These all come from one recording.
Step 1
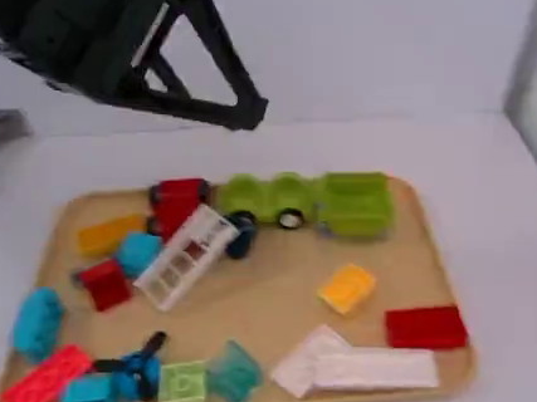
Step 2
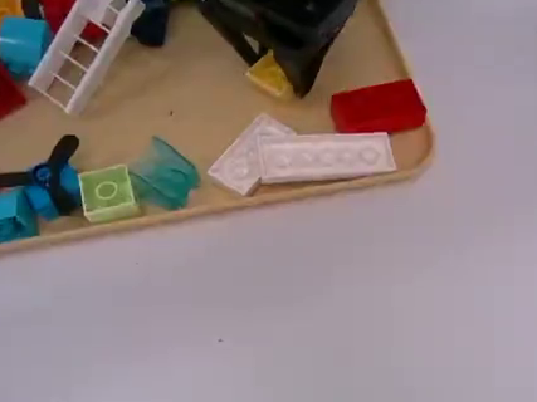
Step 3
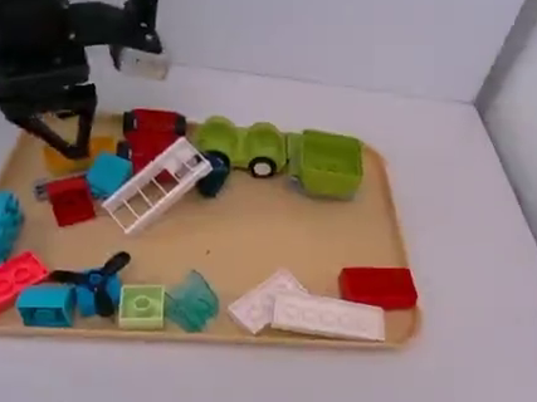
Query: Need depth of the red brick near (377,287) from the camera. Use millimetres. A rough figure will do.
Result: about 436 mm
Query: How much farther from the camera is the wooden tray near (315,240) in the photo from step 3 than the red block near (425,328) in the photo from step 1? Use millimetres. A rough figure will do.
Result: 74 mm
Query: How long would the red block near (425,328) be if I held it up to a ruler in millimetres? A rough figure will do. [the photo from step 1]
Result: about 67 mm
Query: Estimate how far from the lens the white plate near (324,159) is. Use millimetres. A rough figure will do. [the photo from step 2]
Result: about 345 mm
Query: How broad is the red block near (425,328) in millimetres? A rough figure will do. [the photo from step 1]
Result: about 36 mm
